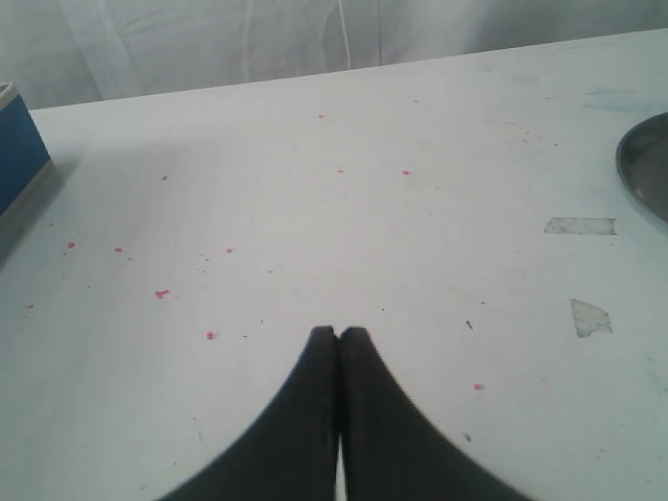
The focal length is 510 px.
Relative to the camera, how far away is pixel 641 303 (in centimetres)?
31.7

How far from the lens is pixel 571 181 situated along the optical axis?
431 millimetres

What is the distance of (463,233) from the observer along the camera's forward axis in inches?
15.23

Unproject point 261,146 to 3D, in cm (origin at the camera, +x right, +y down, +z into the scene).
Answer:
(-7.5, -8.5, 53.9)

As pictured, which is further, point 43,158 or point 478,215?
point 43,158

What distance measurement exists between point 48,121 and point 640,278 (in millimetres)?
663

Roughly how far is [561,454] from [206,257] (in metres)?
0.267

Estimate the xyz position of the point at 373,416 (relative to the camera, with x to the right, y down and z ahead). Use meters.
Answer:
(0.006, 0.029, 0.079)

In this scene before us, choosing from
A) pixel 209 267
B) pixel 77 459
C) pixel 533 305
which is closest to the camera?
pixel 77 459

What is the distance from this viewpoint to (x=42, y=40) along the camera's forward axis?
0.711 metres

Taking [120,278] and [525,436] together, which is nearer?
[525,436]

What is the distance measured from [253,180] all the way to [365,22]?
14.21 inches

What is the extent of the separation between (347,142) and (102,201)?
0.790 ft

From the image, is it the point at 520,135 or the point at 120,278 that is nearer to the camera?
the point at 120,278

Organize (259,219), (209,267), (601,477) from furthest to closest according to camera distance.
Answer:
(259,219) > (209,267) > (601,477)

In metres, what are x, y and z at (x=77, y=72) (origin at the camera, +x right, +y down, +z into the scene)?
(-0.365, -0.221, 0.742)

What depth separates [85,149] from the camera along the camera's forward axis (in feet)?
1.876

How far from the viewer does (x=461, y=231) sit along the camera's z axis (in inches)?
15.33

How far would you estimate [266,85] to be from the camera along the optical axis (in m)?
0.687

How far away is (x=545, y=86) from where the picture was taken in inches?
23.52

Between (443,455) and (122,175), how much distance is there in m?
0.505

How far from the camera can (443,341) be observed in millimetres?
307

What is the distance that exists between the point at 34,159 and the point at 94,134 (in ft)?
0.350
